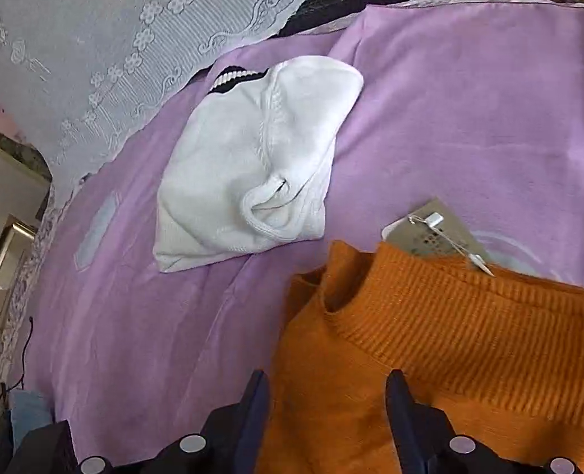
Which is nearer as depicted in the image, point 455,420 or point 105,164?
point 455,420

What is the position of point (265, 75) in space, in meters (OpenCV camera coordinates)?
(-0.034, -0.182, 0.358)

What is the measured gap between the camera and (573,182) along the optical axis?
0.164m

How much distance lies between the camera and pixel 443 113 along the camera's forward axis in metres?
0.249

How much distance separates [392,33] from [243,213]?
0.256 metres

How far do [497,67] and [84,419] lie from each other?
21.56 inches

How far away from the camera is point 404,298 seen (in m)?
0.163

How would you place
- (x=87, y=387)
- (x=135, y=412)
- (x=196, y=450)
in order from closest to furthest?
1. (x=196, y=450)
2. (x=135, y=412)
3. (x=87, y=387)

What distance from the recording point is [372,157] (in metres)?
0.271

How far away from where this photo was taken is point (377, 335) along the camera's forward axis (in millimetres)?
162

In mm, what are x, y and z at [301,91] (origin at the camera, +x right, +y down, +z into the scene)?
(6, -135, 299)

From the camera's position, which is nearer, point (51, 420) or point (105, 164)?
point (51, 420)

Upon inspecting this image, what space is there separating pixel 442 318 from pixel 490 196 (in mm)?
96

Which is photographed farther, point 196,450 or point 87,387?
point 87,387

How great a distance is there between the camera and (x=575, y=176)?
16.5 centimetres

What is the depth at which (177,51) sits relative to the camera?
1.727ft

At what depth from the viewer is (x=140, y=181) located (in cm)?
47.7

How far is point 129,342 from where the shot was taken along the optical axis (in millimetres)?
312

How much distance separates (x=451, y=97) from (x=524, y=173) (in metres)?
0.099

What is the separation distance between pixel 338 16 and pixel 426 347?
477mm

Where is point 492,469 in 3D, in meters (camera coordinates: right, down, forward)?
(0.043, 0.050, 0.053)

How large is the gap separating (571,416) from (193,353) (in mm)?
264

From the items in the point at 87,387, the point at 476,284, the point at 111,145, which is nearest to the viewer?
the point at 476,284
